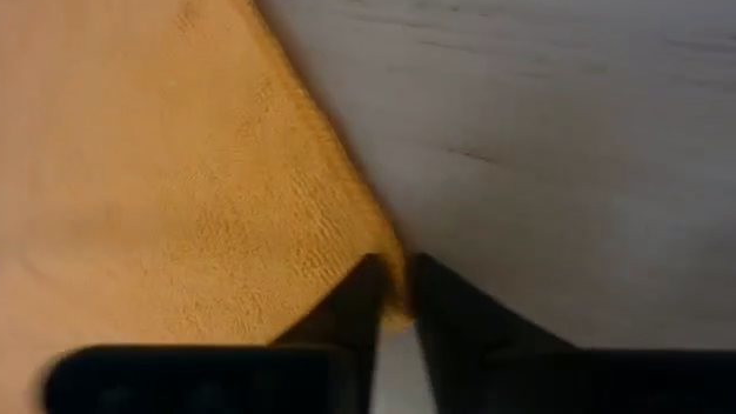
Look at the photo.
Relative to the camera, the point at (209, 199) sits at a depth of 0.122 meters.
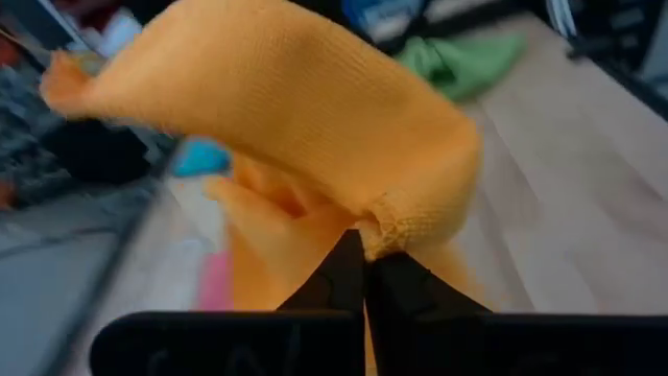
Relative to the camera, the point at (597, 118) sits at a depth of 0.370 meters.
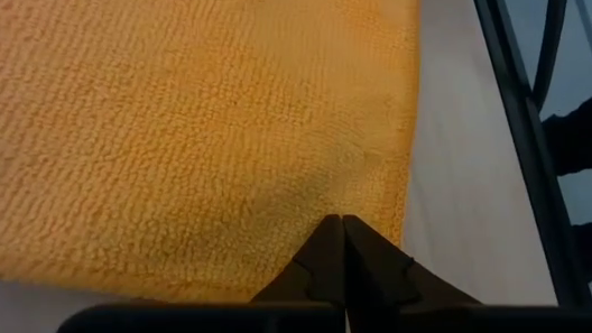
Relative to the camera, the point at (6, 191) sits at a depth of 0.083 meters.
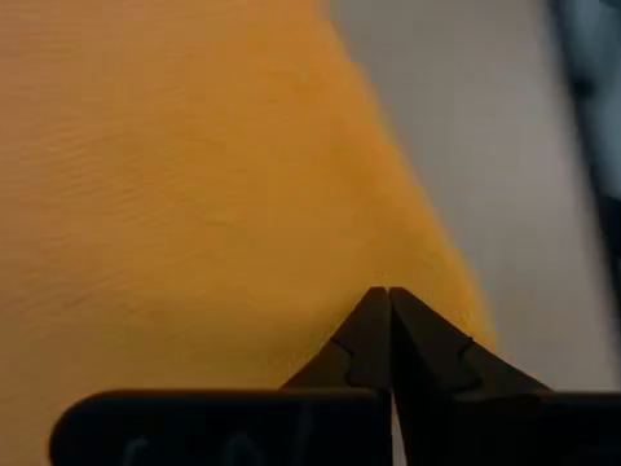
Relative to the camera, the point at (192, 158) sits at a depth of 0.107 meters.
